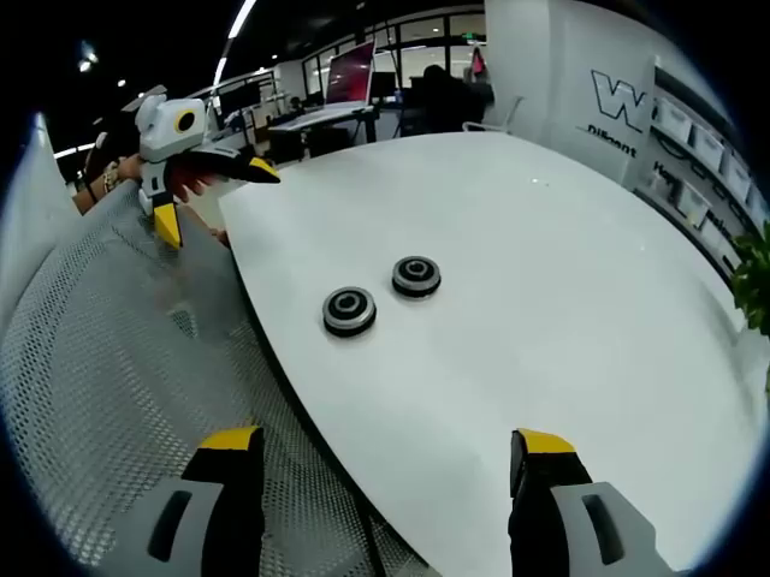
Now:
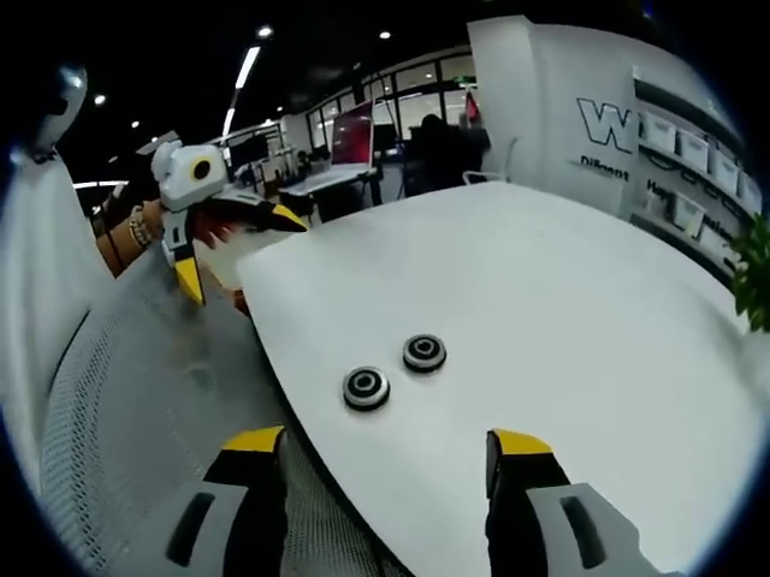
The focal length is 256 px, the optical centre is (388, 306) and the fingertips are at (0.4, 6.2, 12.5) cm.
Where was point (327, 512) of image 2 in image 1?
[306, 459]
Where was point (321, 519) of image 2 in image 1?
[300, 469]
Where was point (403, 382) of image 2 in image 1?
[391, 306]
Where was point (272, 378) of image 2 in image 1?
[248, 307]
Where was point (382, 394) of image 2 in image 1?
[367, 316]
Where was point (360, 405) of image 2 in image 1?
[341, 329]
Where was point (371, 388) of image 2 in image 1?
[354, 310]
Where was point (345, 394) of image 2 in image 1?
[325, 317]
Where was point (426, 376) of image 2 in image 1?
[417, 301]
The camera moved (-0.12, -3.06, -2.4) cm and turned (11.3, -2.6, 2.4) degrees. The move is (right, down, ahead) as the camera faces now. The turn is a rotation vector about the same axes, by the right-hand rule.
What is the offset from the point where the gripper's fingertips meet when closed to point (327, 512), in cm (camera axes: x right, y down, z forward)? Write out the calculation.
Same point in image 1: (306, 459)
Lens distortion: too large to triangulate
Depth by eye ≈ 14.4 cm
Right of the camera ≈ -4.7 cm
Down from the camera ≈ 15.8 cm
Offset = (right, down, depth) − fingertips = (-4.7, 15.8, 14.4) − (0.4, 6.2, 12.5) = (-5.1, 9.6, 1.9) cm
Between the fingers? no
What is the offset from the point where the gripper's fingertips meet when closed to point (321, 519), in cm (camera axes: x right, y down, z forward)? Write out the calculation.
Same point in image 1: (300, 469)
Lens distortion: too large to triangulate
Depth by eye ≈ 13.2 cm
Right of the camera ≈ -4.8 cm
Down from the camera ≈ 15.5 cm
Offset = (right, down, depth) − fingertips = (-4.8, 15.5, 13.2) − (0.4, 6.2, 12.5) = (-5.2, 9.3, 0.7) cm
Between the fingers? no
